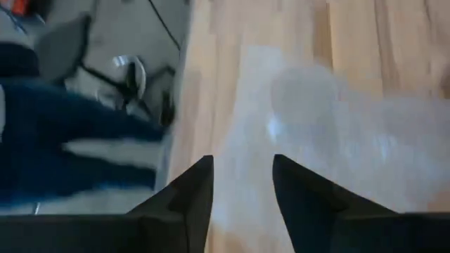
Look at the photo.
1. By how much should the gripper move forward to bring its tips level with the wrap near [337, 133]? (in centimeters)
Roughly 23.9 cm
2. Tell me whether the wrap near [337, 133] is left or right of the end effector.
Right
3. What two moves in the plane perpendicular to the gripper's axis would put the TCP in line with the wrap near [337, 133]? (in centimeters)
Right by 17.2 cm, then down by 8.0 cm
